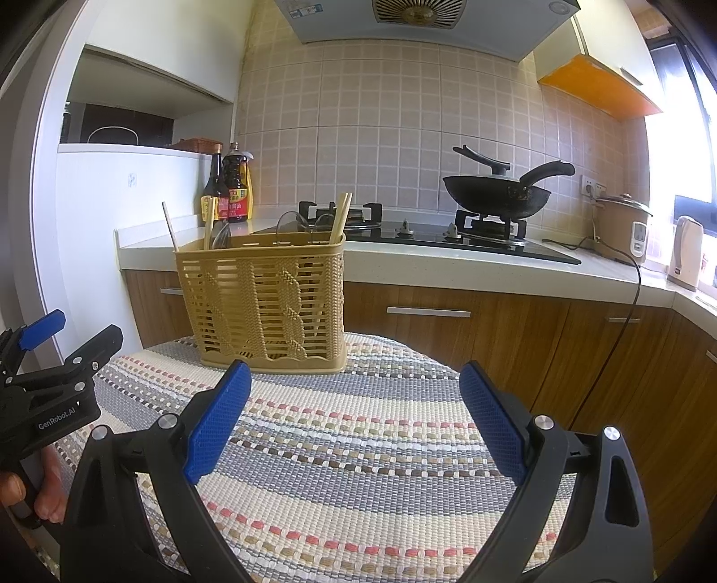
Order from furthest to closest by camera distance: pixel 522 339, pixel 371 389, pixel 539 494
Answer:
pixel 522 339 → pixel 371 389 → pixel 539 494

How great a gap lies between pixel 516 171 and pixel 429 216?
16.02 inches

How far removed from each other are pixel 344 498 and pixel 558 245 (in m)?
0.990

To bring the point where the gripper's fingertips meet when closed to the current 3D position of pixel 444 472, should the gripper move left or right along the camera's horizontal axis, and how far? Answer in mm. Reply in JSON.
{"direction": "right", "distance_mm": 68}

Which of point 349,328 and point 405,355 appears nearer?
point 405,355

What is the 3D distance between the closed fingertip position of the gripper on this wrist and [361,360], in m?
0.202

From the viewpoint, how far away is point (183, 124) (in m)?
0.880

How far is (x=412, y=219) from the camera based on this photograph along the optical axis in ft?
3.123

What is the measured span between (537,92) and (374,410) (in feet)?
4.160

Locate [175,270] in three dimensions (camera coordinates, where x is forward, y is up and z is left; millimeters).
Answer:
(466, 43, 362)

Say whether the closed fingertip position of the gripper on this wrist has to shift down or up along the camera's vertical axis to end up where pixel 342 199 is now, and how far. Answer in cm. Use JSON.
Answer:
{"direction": "up", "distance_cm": 13.8}

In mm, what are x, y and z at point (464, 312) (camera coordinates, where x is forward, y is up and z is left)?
(442, -35, -182)

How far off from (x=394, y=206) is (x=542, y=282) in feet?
2.171

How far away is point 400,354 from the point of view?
13.13 inches

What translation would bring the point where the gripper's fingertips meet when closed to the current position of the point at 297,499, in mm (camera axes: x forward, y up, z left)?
(26, -114, 44)

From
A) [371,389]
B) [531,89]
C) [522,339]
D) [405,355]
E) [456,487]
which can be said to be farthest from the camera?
[531,89]

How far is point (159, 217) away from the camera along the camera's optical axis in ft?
2.010

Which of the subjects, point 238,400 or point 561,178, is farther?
point 561,178

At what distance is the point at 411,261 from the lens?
415 mm

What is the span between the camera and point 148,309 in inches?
20.81

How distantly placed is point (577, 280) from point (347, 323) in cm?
43.9

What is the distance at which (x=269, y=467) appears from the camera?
180mm

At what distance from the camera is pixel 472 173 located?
0.888 metres

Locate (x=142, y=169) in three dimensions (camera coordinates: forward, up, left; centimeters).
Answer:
(50.6, 31.9, 56.1)

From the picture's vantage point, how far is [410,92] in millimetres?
810

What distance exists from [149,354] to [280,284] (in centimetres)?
24.6
